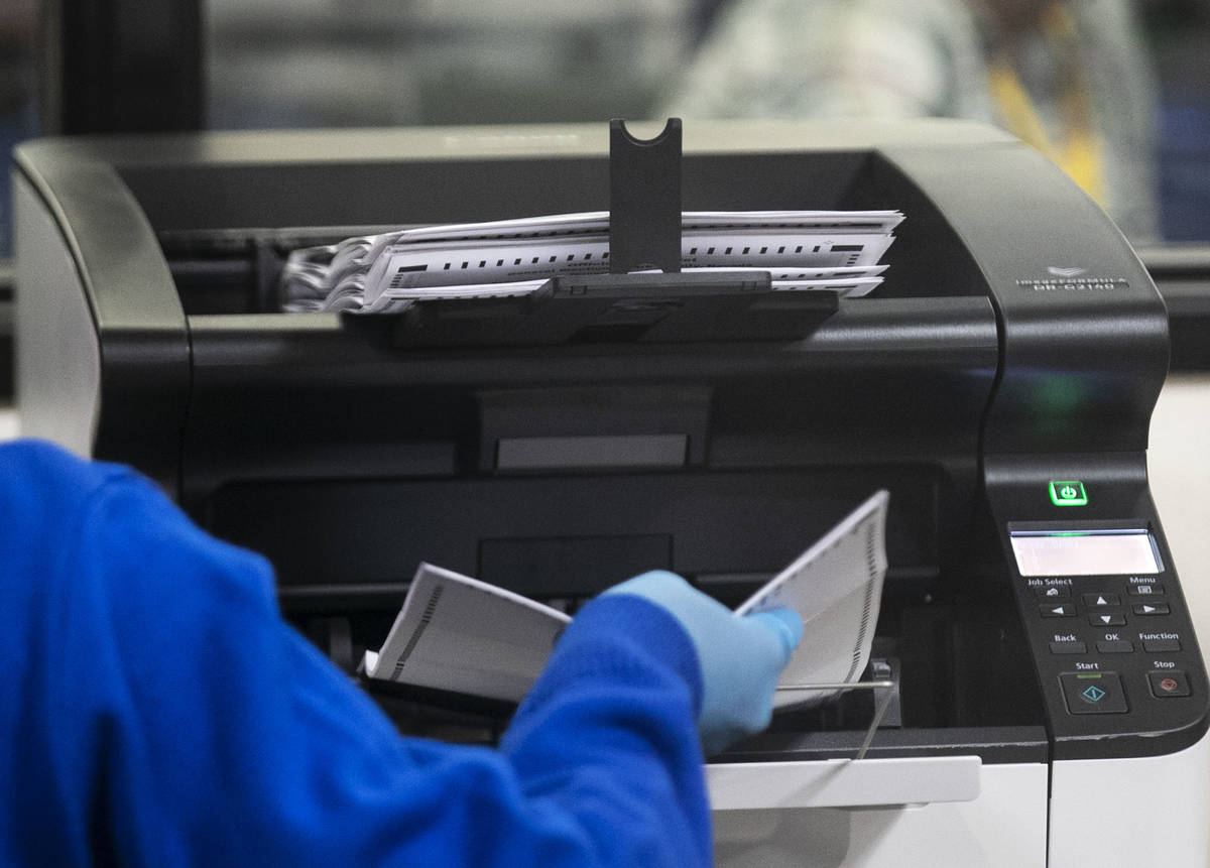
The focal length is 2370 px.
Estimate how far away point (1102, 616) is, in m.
1.038
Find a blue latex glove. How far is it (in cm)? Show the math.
Location: (726, 655)
Edges: (663, 571), (767, 723)
Apparent size = sqrt((767 - 663)^2 + (723 - 571)^2) = 184 px
Physical size ≈ 6.8 cm
Depth = focal length * physical size / apparent size = 2370 * 6.8 / 184 = 87.6 cm
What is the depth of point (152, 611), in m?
0.730
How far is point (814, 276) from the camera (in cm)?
100.2
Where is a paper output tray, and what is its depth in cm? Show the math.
Location: (621, 312)
Edges: (349, 320), (839, 301)
Apparent size = sqrt((839 - 349)^2 + (320 - 301)^2) = 490 px
Physical size ≈ 20.7 cm
Depth = focal length * physical size / apparent size = 2370 * 20.7 / 490 = 100.1 cm
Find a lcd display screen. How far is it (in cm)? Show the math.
Location: (1085, 552)
Edges: (1012, 551), (1158, 553)
Apparent size = sqrt((1158 - 1012)^2 + (553 - 551)^2) = 146 px
Physical size ≈ 6.5 cm
Depth = focal length * physical size / apparent size = 2370 * 6.5 / 146 = 105.5 cm
